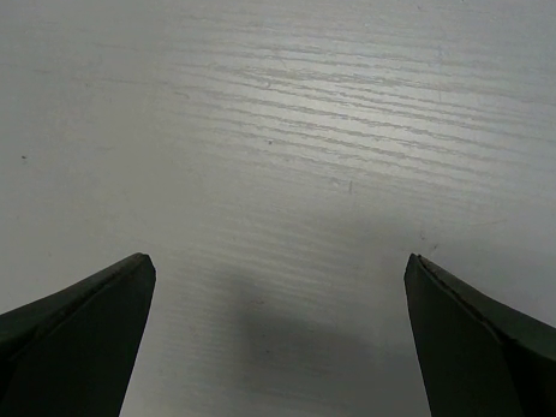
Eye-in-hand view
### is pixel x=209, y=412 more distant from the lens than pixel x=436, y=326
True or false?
True.

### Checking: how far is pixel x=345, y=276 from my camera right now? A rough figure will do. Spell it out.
Nineteen centimetres.

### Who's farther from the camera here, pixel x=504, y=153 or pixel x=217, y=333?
Pixel x=217, y=333.

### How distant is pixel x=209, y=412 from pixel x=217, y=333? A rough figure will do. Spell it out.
Four centimetres.

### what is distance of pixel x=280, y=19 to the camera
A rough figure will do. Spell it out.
Nineteen centimetres.

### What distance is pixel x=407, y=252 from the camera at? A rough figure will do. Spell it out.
Nineteen centimetres.

